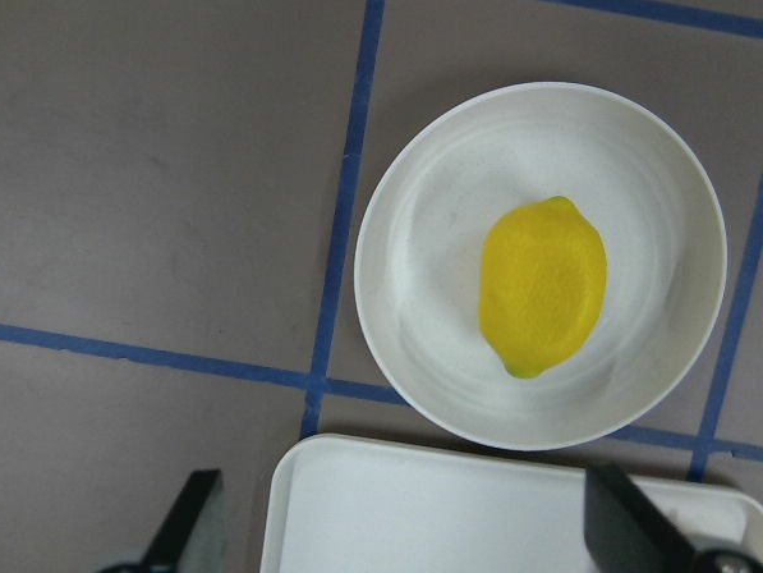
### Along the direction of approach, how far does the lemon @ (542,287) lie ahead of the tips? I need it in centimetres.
About 12.7 cm

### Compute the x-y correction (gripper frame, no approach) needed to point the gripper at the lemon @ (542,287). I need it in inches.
3.0 in right, 1.3 in up

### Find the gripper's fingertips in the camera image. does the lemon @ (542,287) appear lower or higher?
Higher

